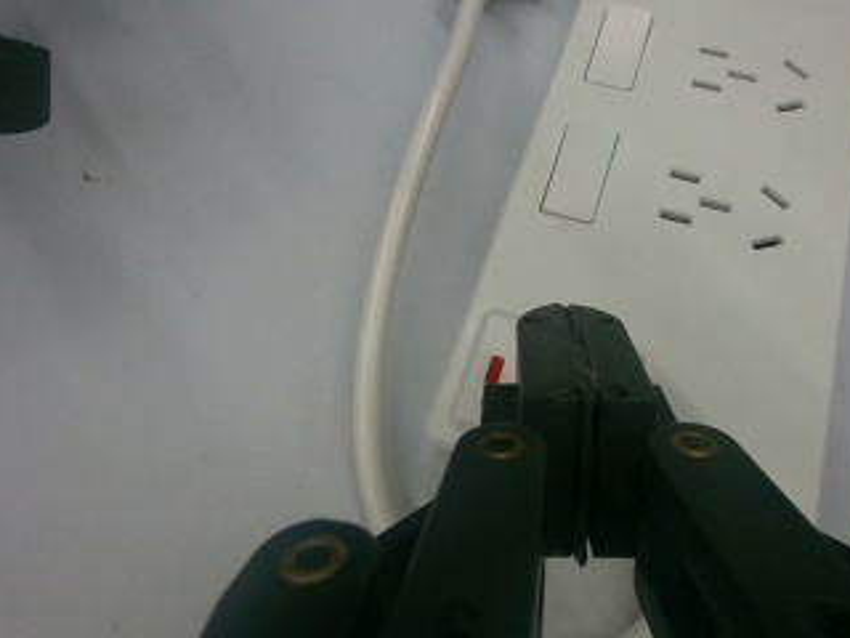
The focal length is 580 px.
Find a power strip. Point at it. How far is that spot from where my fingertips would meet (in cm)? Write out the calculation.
Where the fingertips would meet: pixel (560, 352), depth ~ 11.2 cm
Power strip: pixel (673, 224), depth ~ 14.4 cm
Ahead = object depth - fingertip depth = 14.4 - 11.2 = 3.2 cm
Right of the fingertips ~ 3.1 cm
Down from the fingertips ~ -3.0 cm
Distance = sqrt(ahead**2 + right**2 + down**2) = sqrt(3.2**2 + 3.1**2 + (-3.0)**2) = 5.4 cm
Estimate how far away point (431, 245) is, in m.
0.171
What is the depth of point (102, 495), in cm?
14.6
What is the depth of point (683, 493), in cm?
6.2
